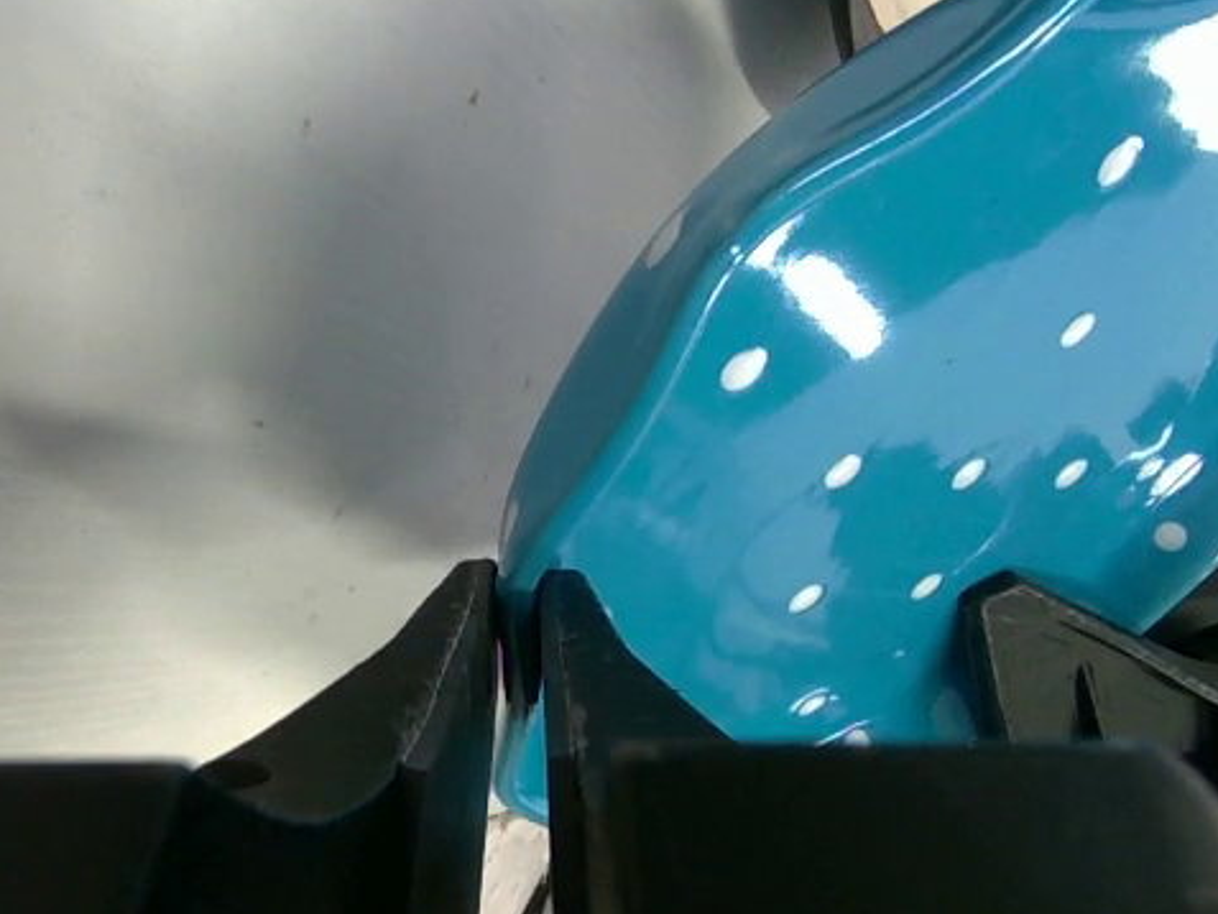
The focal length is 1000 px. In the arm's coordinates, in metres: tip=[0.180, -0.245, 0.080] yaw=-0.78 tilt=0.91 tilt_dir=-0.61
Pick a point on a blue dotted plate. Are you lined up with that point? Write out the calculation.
Blue dotted plate: at (1025, 302)
Where the gripper would land if lowered vertically: (246, 411)
Offset right in the image ≈ 0.087 m
Offset up in the image ≈ 0.021 m
Image right, in the arm's axes = (cos(yaw), sin(yaw)) = (cos(-0.78), sin(-0.78)) = (0.711, -0.703)
Image up, in the arm's axes = (-sin(yaw), cos(yaw)) = (0.703, 0.711)
Move = offset right · image right + offset up · image up = 0.087 · (0.711, -0.703) + 0.021 · (0.703, 0.711) = (0.077, -0.046) m
Goal = tip + move = (0.180, -0.245) + (0.077, -0.046) = (0.257, -0.291) m
Distance to move = √(0.077² + (-0.046)²) = 0.090 m
Lined up (within 0.02 m)? 0.090 ≥ 0.02, so no
